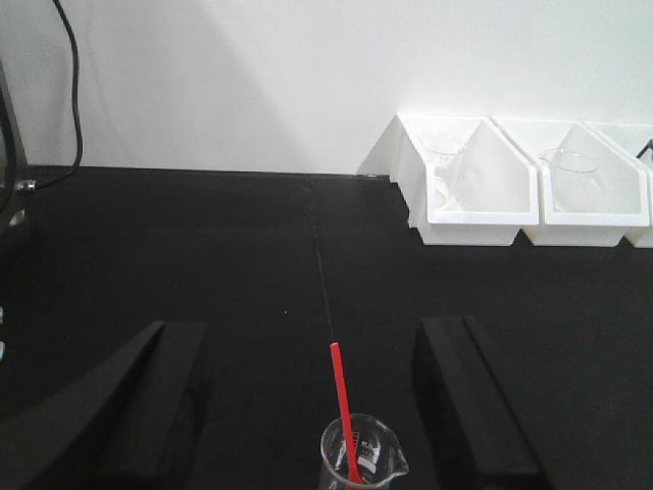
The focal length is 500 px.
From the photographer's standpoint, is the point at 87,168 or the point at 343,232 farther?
the point at 87,168

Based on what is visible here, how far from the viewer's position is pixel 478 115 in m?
0.838

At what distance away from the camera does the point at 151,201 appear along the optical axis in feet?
2.463

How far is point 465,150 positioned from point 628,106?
0.938 ft

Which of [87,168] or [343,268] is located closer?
[343,268]

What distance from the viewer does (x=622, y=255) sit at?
0.732 m

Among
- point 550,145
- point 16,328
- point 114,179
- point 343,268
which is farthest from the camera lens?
point 550,145

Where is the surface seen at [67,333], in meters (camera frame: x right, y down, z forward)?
(-0.257, 0.116, 0.528)

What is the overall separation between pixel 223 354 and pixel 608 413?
1.266 feet

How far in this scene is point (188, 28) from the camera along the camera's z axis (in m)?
0.719

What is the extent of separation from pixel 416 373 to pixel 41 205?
73.4cm

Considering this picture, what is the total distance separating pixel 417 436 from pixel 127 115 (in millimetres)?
614

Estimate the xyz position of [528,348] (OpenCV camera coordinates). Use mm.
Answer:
(236, 141, 564)

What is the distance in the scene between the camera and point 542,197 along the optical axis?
27.07 inches

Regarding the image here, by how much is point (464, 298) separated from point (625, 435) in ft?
0.693

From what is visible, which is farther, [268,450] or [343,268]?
[343,268]

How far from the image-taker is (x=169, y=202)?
2.467 ft

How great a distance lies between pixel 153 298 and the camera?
581mm

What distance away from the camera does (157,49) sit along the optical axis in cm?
73.1

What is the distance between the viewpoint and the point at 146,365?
0.094 meters

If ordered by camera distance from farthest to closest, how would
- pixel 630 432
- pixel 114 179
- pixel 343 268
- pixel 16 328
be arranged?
1. pixel 114 179
2. pixel 343 268
3. pixel 16 328
4. pixel 630 432

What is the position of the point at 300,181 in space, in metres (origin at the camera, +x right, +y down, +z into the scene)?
(-0.024, -0.068, 0.838)

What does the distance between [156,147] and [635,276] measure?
2.387 feet
